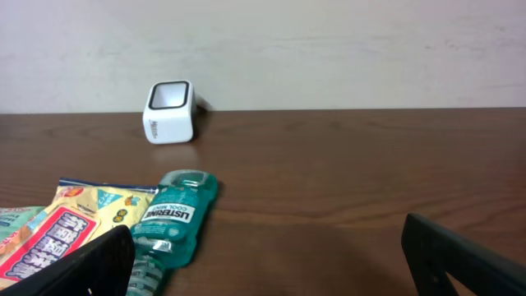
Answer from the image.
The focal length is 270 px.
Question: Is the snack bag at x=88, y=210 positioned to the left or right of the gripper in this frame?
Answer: left

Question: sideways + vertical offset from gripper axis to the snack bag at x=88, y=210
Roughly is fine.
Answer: left 20 cm, down 12 cm

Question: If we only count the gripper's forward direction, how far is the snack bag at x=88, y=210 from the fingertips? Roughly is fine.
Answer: 17 cm

